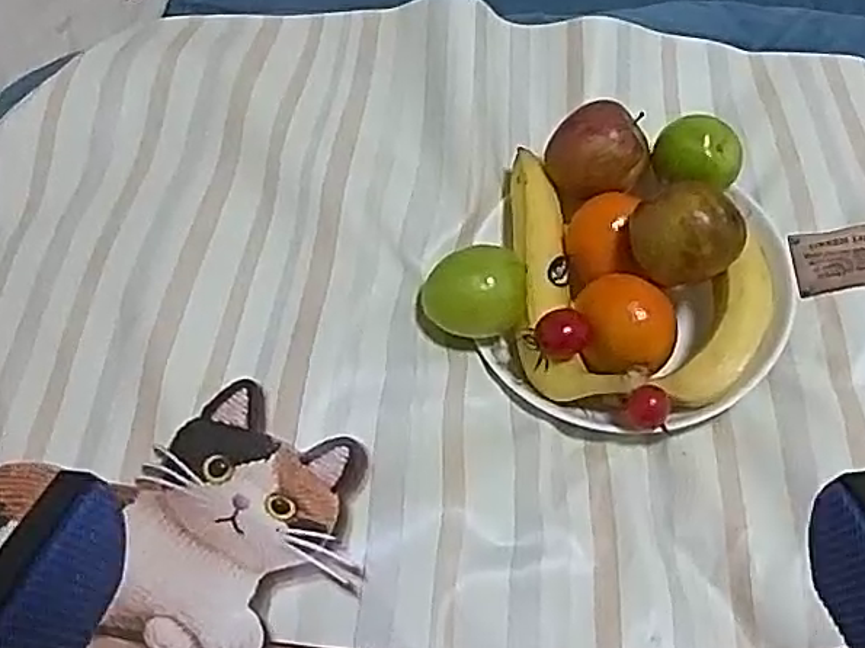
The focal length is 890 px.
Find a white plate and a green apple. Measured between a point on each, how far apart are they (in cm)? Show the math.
White plate: at (694, 302), depth: about 48.3 cm
Green apple: at (694, 146), depth: about 50.1 cm
Gap in the image plane: about 8.9 cm
Depth gap = 50.1 - 48.3 = 1.8 cm
Straight-line distance = sqrt(gap in the image plane^2 + depth gap^2) = sqrt(8.9^2 + 1.8^2) = 9.1 cm
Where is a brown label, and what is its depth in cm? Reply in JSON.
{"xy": [857, 256], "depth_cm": 49.4}
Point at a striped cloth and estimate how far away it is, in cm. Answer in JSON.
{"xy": [210, 204], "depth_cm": 51.0}
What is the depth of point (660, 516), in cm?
41.5
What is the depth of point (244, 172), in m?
0.526
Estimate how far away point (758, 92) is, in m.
0.589
